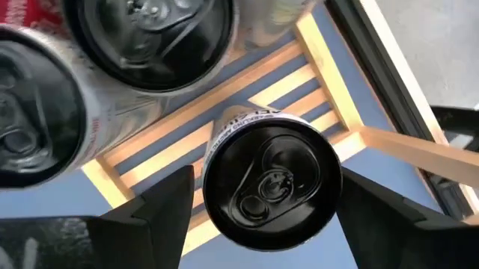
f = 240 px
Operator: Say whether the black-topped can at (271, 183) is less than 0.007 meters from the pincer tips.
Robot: No
